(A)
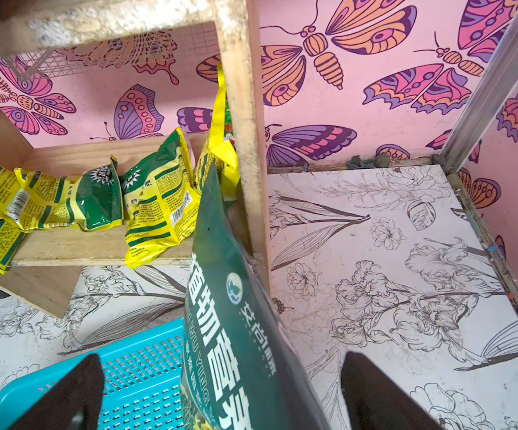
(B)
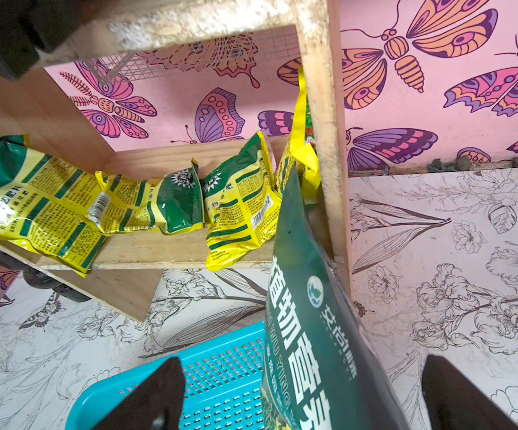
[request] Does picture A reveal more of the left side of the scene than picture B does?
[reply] No.
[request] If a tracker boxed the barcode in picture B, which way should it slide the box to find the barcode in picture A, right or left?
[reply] Left.
